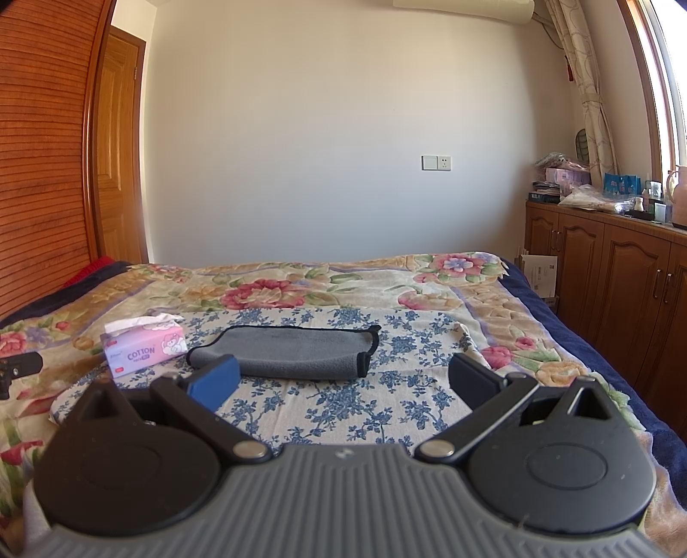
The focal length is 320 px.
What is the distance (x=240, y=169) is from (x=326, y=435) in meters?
1.768

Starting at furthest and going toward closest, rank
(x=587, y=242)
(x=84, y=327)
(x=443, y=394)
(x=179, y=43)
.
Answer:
(x=179, y=43)
(x=587, y=242)
(x=84, y=327)
(x=443, y=394)

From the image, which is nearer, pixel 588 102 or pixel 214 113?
pixel 588 102

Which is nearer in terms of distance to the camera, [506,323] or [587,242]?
[506,323]

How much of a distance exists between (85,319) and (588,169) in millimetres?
2215

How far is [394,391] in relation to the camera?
1.346 feet

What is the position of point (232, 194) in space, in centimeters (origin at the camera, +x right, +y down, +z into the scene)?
(-69.2, -53.0, 180.7)

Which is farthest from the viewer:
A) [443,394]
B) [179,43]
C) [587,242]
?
[179,43]

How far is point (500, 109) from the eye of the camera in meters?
1.534

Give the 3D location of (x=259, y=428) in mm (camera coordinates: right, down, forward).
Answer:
(-102, 175, 340)

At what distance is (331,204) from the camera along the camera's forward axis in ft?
5.875

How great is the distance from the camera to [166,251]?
194.6 centimetres

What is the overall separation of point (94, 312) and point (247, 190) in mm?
1290

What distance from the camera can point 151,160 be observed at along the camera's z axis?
5.768 feet

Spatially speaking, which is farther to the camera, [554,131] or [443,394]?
[554,131]

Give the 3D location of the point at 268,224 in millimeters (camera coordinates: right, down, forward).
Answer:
(-463, -340, 1847)

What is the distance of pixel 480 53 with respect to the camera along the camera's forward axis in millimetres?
1434

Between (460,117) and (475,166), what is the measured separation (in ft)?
0.995

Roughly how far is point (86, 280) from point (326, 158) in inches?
53.98

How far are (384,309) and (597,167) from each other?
4.727ft

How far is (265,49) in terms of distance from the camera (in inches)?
59.72

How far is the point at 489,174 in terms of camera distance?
1.662 meters

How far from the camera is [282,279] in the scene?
101.3 cm
